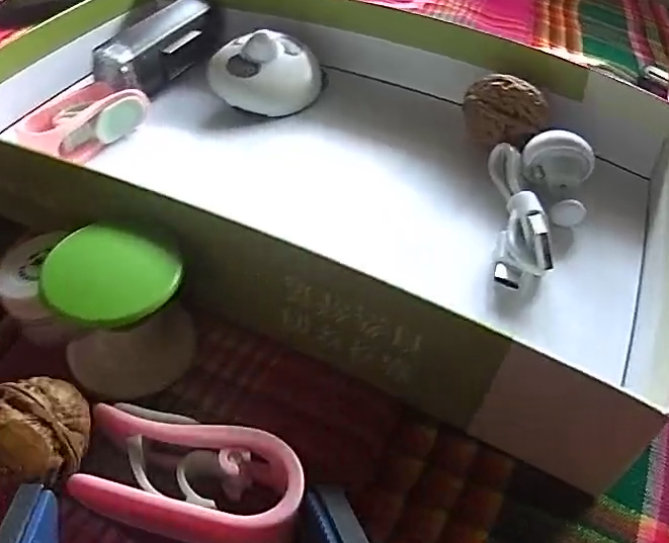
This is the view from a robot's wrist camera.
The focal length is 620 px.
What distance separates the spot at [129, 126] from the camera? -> roughly 216 millimeters
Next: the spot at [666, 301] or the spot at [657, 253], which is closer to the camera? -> the spot at [666, 301]
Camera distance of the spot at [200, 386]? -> roughly 146 millimeters
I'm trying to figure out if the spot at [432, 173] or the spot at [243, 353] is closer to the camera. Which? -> the spot at [243, 353]
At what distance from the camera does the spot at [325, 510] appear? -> roughly 106 millimeters
